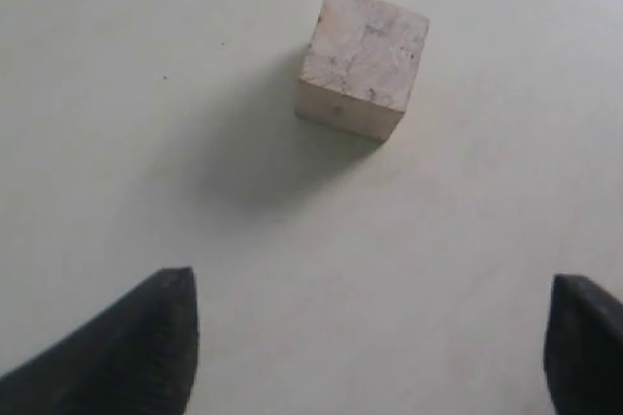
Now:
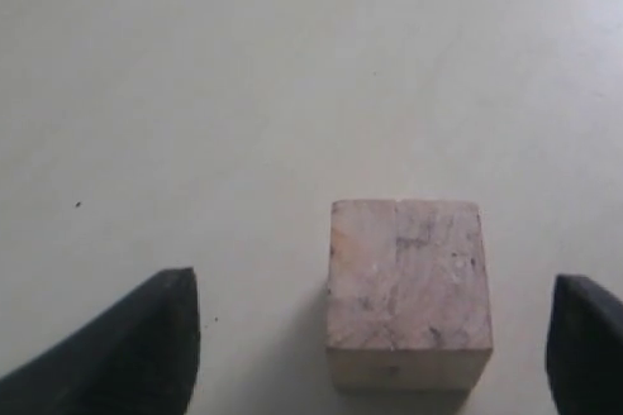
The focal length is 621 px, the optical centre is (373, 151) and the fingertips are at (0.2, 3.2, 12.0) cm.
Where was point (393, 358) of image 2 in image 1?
[340, 100]
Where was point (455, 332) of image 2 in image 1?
[385, 96]
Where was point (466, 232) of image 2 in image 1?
[415, 35]
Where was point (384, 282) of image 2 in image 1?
[349, 50]
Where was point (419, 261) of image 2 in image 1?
[377, 44]
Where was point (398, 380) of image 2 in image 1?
[339, 119]
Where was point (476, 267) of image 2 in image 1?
[413, 60]
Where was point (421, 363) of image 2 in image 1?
[357, 110]
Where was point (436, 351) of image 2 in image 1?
[369, 103]
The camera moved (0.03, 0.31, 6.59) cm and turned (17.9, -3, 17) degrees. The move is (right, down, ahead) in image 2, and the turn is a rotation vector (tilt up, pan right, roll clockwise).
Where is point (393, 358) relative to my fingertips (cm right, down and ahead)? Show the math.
Match in image 1: (340, 100)
Lens distortion: small
With the camera's turn undone = (340, 100) rotated by (-17.9, 3, -17) degrees = (387, 301)
Disparity in y = 301 − 358 = -57 px
Pixels from centre = 301 − 151 = 150 px
Depth = (focal length × move down − pixels from centre × move ahead) / disparity = (621 × 0.31 − 150 × 6.59) / (-57) = (192.51 − 988.5) / (-57) = -795.99 / (-57) = 14.0 cm
Right of the camera = (x − centre x) × depth / focal length = (393 − 373) × 14.0 / 621 = 0.5 cm
Down from the camera = (y − centre y) × depth / focal length = (358 − 151) × 14.0 / 621 = 4.7 cm
Offset = (right, down, depth) − fingertips = (0.5, 4.7, 14.0) − (0.2, 3.2, 12.0) = (0.3, 1.5, 2.0) cm
Between the fingers? no
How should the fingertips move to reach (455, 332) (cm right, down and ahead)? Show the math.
Match in image 1: (385, 96)
Lens distortion: small
With the camera's turn undone = (385, 96) rotated by (-17.9, 3, -17) degrees = (430, 284)
Disparity in y = 284 − 332 = -48 px
Pixels from centre = 284 − 151 = 133 px
Depth = (focal length × move down − pixels from centre × move ahead) / disparity = (621 × 0.31 − 133 × 6.59) / (-48) = (192.51 − 876.47) / (-48) = -683.96 / (-48) = 14.2 cm
Right of the camera = (x − centre x) × depth / focal length = (455 − 373) × 14.2 / 621 = 1.9 cm
Down from the camera = (y − centre y) × depth / focal length = (332 − 151) × 14.2 / 621 = 4.1 cm
Offset = (right, down, depth) − fingertips = (1.9, 4.1, 14.2) − (0.2, 3.2, 12.0) = (1.7, 0.9, 2.2) cm
Between the fingers? no
